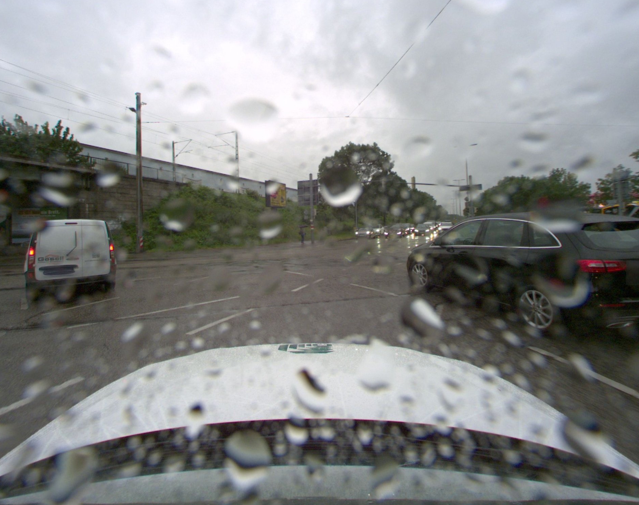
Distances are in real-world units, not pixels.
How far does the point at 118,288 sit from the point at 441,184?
3212cm

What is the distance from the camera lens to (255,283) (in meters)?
8.35

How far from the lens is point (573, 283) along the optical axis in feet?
13.1

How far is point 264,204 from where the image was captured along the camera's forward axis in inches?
1690

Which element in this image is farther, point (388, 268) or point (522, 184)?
point (522, 184)

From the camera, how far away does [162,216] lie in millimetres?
26662

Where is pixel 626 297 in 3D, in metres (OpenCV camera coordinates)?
(3.28, 0.46, 3.81)

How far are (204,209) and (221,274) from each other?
2132cm

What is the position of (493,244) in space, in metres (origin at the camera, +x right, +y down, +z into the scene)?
(2.69, -0.13, 5.31)

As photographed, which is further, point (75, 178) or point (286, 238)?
point (286, 238)

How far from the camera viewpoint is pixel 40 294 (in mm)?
6647

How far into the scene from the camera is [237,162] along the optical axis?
134ft

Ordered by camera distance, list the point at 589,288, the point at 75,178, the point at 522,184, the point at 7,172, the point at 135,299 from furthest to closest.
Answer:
1. the point at 522,184
2. the point at 75,178
3. the point at 7,172
4. the point at 135,299
5. the point at 589,288

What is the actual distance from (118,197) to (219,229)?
8.63 metres

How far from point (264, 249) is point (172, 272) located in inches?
524

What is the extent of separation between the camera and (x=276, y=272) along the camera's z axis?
391 inches

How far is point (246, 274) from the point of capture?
9745mm

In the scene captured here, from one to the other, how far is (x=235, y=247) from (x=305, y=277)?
18856 mm

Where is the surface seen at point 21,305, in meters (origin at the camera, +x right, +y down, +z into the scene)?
(-6.06, 1.07, 6.47)

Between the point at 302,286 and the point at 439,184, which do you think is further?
the point at 439,184

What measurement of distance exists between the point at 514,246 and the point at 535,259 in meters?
0.61

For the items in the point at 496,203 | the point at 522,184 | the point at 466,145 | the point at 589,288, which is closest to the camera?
the point at 589,288

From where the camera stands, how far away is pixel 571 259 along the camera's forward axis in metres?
4.00
